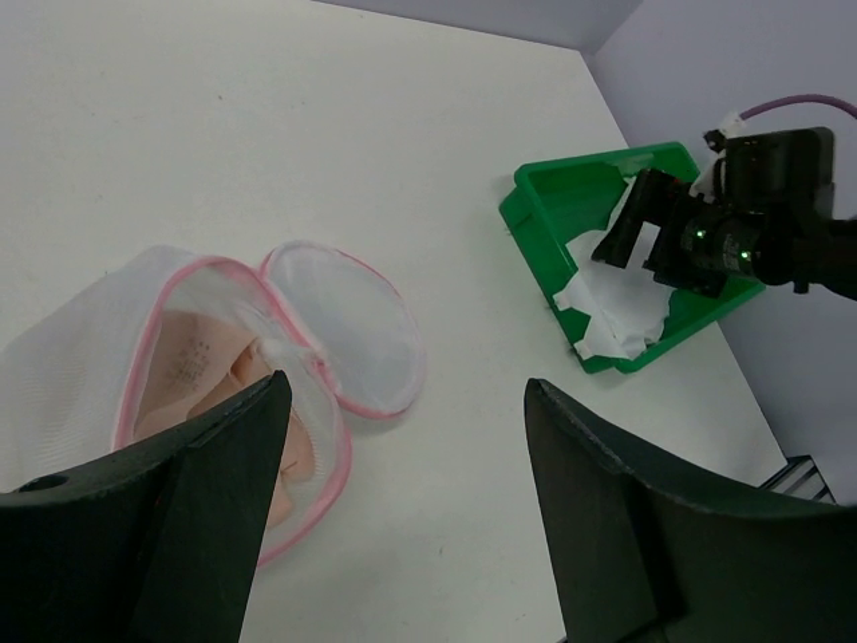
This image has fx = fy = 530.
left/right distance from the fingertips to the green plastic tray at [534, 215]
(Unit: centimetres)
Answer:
Right: 11.6 cm
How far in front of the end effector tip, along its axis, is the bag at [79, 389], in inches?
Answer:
2.7 in
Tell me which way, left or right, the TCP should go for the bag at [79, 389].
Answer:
Left
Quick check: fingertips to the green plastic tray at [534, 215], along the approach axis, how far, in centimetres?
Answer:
36.3 cm
